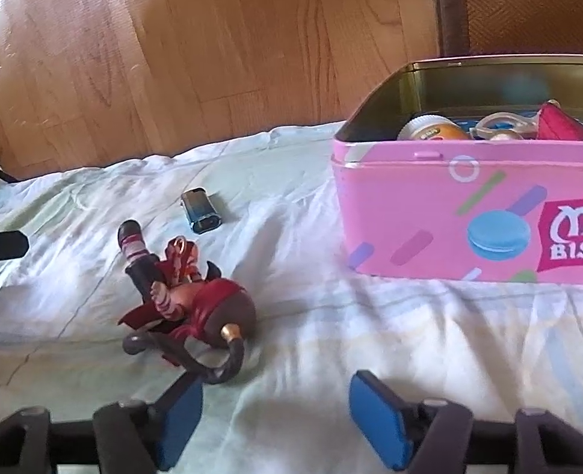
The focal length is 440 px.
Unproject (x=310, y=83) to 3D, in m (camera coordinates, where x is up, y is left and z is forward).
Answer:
(0.189, -0.023, 0.529)

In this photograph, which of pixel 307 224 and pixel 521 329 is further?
pixel 307 224

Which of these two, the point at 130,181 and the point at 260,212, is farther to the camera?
the point at 130,181

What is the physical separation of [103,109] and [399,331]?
55.3 centimetres

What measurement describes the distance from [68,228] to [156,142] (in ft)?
0.73

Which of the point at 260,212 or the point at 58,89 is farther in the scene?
the point at 58,89

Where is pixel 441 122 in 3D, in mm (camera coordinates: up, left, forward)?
(72, -93, 262)

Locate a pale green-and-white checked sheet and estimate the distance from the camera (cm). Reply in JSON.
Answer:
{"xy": [391, 322], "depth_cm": 18.2}

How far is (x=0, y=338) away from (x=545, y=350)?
11.92 inches

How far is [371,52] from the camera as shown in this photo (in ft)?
1.63

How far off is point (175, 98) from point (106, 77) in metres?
0.11

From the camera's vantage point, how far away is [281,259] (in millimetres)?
255

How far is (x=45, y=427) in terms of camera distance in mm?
73

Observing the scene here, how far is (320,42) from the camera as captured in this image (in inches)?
19.71

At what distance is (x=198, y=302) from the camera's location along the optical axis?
185 millimetres

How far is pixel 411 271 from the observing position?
0.21 metres

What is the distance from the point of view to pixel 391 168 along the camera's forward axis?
0.634 ft

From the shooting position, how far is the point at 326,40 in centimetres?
49.9
